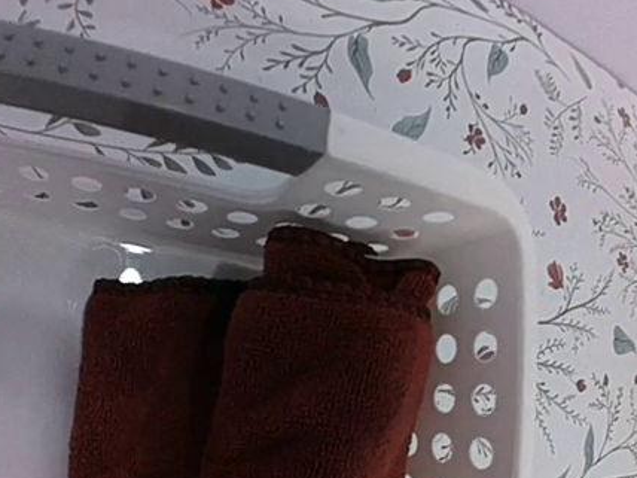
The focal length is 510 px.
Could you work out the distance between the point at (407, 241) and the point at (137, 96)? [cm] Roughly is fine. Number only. 9
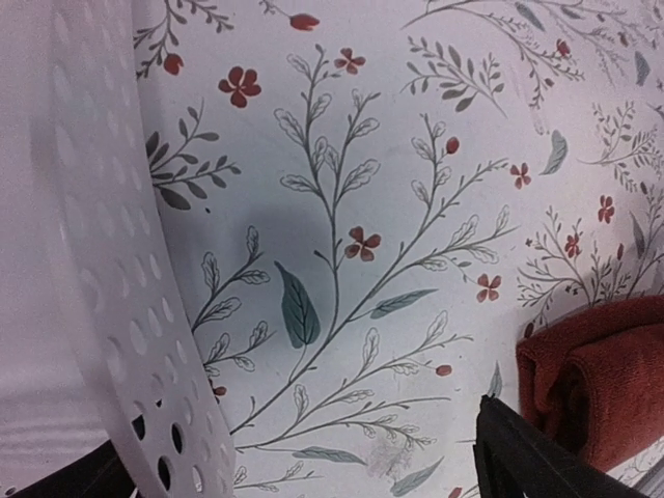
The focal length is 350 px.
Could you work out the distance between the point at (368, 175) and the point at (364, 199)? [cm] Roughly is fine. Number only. 1
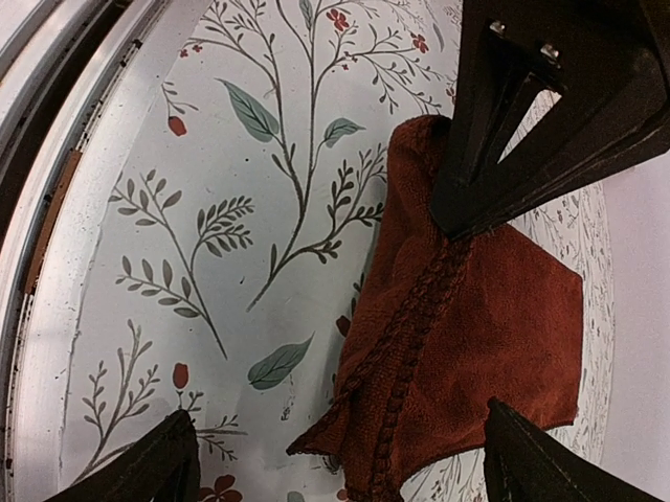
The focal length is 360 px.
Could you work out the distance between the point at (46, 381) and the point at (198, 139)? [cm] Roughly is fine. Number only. 10
